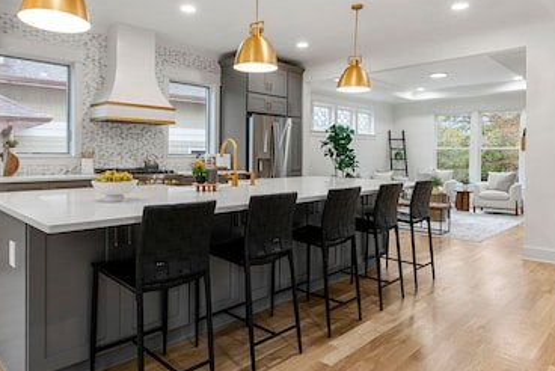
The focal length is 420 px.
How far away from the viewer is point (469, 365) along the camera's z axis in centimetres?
253

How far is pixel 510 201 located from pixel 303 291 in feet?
22.0

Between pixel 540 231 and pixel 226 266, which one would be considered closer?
pixel 226 266

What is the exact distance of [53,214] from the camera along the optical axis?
5.93ft

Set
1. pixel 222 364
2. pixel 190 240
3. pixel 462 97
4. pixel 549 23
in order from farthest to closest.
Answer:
1. pixel 462 97
2. pixel 549 23
3. pixel 222 364
4. pixel 190 240

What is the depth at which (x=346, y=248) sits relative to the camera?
4.05 metres

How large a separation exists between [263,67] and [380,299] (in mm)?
1965

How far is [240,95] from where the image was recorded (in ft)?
19.9

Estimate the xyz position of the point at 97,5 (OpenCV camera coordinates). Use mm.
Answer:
(-1922, -1918, 4217)

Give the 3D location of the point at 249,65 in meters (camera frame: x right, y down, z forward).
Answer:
(-0.22, -0.89, 3.06)

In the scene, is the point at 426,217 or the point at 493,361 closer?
the point at 493,361

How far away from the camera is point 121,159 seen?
5287 millimetres

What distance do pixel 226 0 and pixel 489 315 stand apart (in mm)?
3609

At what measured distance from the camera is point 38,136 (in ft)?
15.2

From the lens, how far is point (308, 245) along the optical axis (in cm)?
312

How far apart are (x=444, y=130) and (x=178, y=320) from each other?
385 inches

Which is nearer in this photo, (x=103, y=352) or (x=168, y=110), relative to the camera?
(x=103, y=352)

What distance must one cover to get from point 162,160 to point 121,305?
3685mm

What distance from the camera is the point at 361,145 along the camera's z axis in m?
10.6

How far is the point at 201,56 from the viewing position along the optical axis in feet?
20.1

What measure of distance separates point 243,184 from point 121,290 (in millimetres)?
1622

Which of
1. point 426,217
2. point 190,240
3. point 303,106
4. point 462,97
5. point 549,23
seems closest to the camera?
point 190,240

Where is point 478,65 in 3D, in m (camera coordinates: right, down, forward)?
(3.24, -1.97, 7.09)
